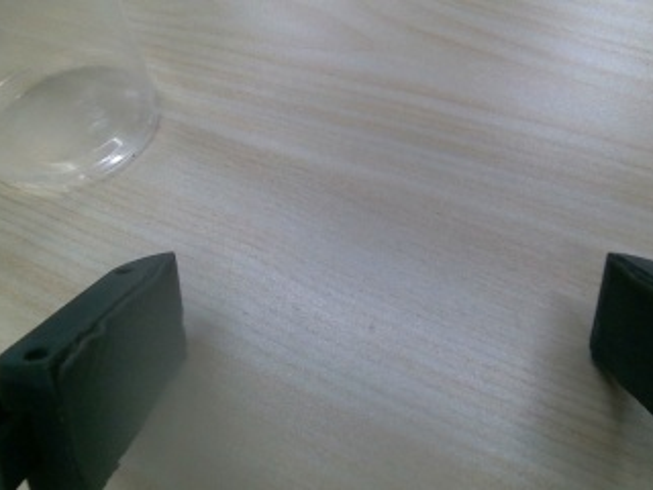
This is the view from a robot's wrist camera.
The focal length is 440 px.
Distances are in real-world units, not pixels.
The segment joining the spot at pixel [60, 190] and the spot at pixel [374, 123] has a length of 9 centimeters.
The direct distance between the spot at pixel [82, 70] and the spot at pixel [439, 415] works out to 14 centimeters.
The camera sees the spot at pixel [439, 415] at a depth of 9 centimeters.
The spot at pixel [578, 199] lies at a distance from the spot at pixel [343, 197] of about 6 centimeters.
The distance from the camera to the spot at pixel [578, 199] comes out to 12 centimeters.
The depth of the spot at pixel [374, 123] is 13 centimeters.
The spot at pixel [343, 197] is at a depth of 12 centimeters.
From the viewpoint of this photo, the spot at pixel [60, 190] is 12 centimeters away.
